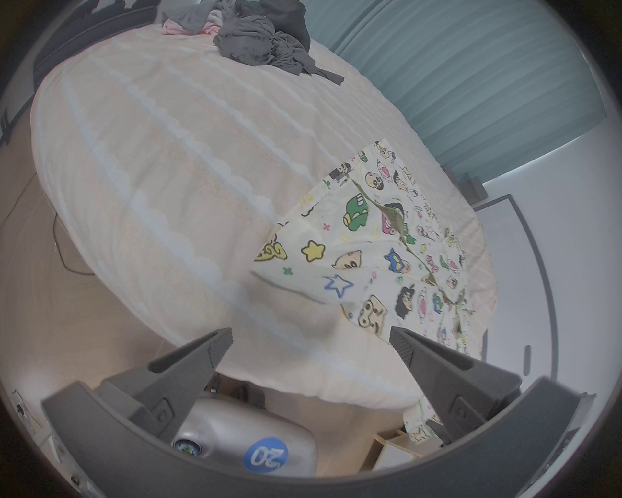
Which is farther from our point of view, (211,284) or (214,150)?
(214,150)

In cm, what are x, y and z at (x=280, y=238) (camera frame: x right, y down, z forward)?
(-2.8, -1.0, 15.5)

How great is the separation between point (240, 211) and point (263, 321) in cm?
9.7

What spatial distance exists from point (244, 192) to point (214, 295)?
0.095 metres

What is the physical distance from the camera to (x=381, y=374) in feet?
0.583

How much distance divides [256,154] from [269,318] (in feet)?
0.556

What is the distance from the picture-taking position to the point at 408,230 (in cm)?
28.8

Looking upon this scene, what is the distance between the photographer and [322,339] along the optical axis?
0.150 meters

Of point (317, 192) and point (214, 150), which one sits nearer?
point (214, 150)

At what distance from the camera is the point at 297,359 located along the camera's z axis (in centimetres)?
13.7

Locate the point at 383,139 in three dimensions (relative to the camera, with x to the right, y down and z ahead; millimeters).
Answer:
(197, -295, 381)

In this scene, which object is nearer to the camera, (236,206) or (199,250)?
(199,250)

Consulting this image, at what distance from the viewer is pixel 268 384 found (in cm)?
14.6

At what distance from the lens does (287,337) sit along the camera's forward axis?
136mm

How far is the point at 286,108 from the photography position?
223 mm

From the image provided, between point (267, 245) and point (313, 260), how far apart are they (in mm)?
48

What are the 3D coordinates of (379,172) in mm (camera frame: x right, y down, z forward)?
(138, -153, 304)

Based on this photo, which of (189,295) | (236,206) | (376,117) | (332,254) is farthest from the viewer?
(376,117)

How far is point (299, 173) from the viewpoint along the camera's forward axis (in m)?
0.192

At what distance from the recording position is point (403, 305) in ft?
0.715

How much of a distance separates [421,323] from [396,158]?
1.334 ft

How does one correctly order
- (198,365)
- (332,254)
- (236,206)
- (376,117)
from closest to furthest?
1. (198,365)
2. (236,206)
3. (332,254)
4. (376,117)
